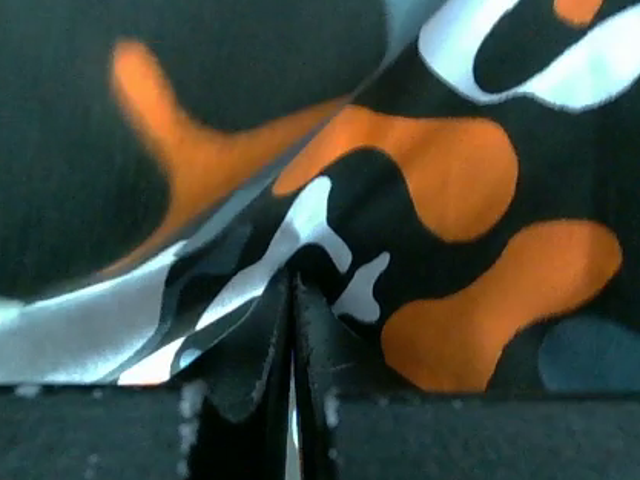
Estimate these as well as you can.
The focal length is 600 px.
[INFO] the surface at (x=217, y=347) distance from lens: 10.0 cm
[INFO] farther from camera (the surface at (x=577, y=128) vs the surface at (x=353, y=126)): The surface at (x=353, y=126)
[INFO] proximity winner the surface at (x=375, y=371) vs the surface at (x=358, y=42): The surface at (x=375, y=371)
